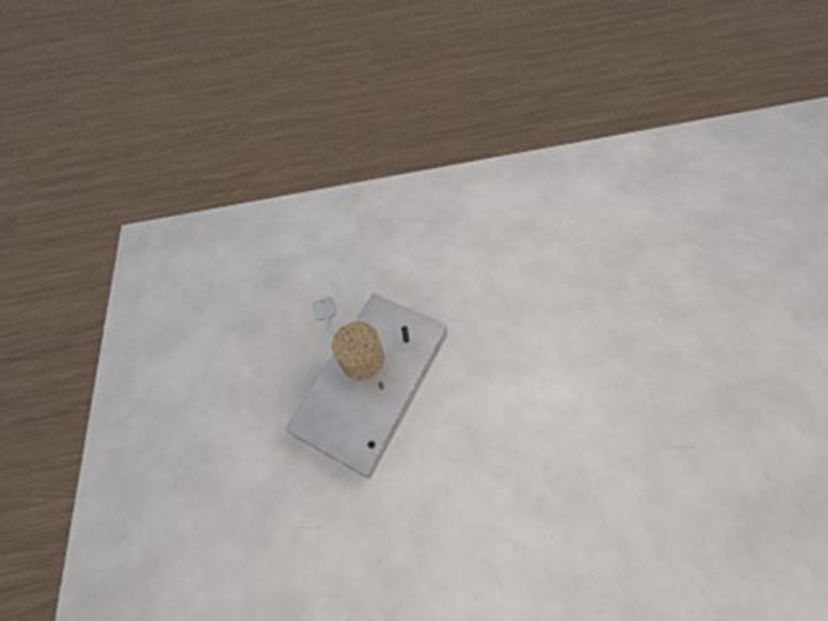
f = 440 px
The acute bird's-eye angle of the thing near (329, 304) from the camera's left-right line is 74°.
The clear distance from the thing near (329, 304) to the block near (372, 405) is 2.5 centimeters.
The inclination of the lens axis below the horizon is 62°.
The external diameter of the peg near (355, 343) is 4.5 centimeters.
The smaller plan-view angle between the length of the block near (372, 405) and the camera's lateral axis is 62°.
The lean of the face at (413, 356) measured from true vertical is 90°.
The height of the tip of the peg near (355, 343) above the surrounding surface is 3.9 centimeters.
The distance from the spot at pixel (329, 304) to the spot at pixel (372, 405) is 14.1 centimeters.
